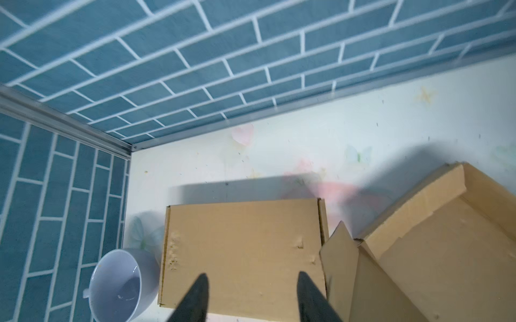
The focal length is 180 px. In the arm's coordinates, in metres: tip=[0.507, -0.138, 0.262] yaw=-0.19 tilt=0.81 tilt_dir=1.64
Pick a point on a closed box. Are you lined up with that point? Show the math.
Closed box: pixel (242, 251)
Where the gripper would land if it went straight down: (283, 252)
Gap right in the picture ≈ -0.065 m
Gap up in the picture ≈ 0.002 m
Picture right, in the arm's axes = (cos(yaw), sin(yaw)) = (cos(-0.19), sin(-0.19)) = (0.982, -0.189)
Picture up, in the arm's axes = (-sin(yaw), cos(yaw)) = (0.189, 0.982)
Move = gap right × picture right + gap up × picture up = -0.065 × (0.982, -0.189) + 0.002 × (0.189, 0.982) = (-0.063, 0.014) m
Target = tip + move = (0.507, -0.138) + (-0.063, 0.014) = (0.444, -0.124) m
Distance to move = √((-0.063)² + 0.014²) = 0.065 m
Lined up (within 0.02 m)? 0.065 ≥ 0.02, so no
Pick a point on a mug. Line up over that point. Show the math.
Mug: pixel (117, 284)
Where the gripper would land if it went straight down: (283, 252)
Gap right in the picture ≈ -0.339 m
Gap up in the picture ≈ -0.060 m
Picture right, in the arm's axes = (cos(yaw), sin(yaw)) = (cos(-0.19), sin(-0.19)) = (0.982, -0.189)
Picture up, in the arm's axes = (-sin(yaw), cos(yaw)) = (0.189, 0.982)
Move = gap right × picture right + gap up × picture up = -0.339 × (0.982, -0.189) + (-0.060) × (0.189, 0.982) = (-0.344, 0.005) m
Target = tip + move = (0.507, -0.138) + (-0.344, 0.005) = (0.163, -0.133) m
Distance to move = √((-0.344)² + 0.005²) = 0.344 m
Already lined up (within 0.02 m)? 0.344 ≥ 0.02, so no
